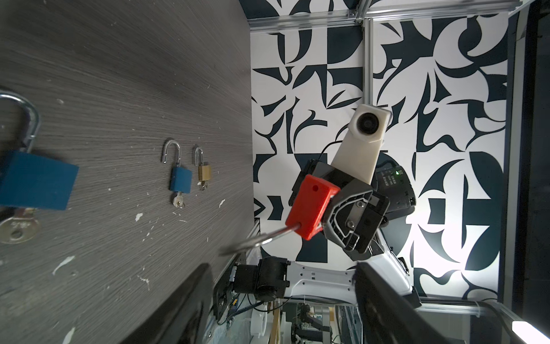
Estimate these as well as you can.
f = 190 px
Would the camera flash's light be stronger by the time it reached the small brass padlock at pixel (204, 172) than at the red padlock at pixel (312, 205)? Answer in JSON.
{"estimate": "no"}
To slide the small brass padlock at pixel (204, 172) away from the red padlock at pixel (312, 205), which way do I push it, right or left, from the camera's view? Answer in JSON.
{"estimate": "left"}
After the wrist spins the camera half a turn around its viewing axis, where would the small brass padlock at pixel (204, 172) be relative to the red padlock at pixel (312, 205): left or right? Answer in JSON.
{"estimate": "right"}
